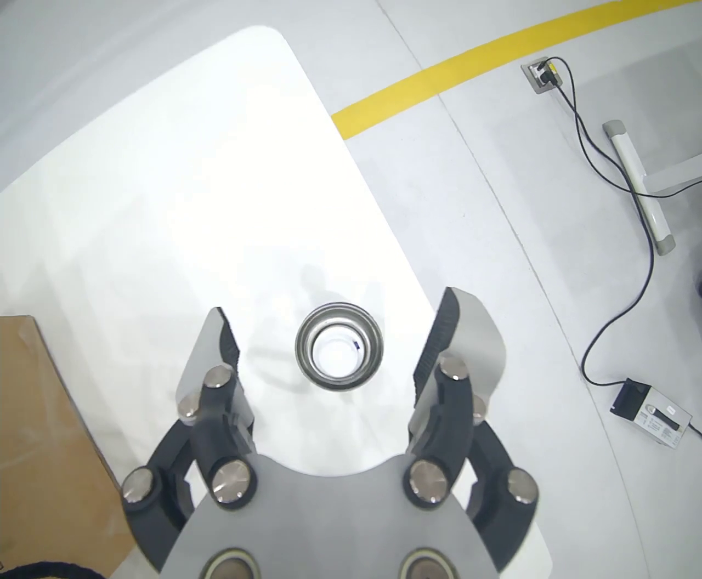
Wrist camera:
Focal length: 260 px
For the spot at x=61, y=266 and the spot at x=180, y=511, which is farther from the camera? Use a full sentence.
Comparing the spot at x=61, y=266 with the spot at x=180, y=511, the object at greater depth is the spot at x=61, y=266.

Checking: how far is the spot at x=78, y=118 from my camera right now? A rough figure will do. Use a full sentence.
The distance between the lens and the spot at x=78, y=118 is 87 cm.

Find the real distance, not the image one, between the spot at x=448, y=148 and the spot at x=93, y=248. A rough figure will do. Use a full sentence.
distance from the spot at x=448, y=148 to the spot at x=93, y=248 is roughly 92 cm

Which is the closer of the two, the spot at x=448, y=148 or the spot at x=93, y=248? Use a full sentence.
When the spot at x=448, y=148 and the spot at x=93, y=248 are compared by distance to the camera, the closer is the spot at x=93, y=248.

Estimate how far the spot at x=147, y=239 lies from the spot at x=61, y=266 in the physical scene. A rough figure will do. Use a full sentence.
Taking depth into account, the spot at x=61, y=266 and the spot at x=147, y=239 are 9 cm apart.

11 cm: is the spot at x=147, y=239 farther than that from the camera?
Yes.

